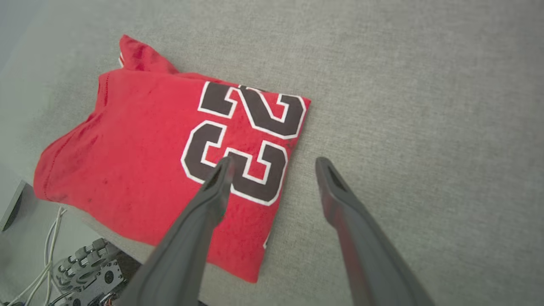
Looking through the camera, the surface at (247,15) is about 22.3 cm away.
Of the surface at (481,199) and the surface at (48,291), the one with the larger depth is the surface at (48,291).
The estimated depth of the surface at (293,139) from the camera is 15.9 cm.
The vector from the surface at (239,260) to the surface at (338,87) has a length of 15.6 cm.
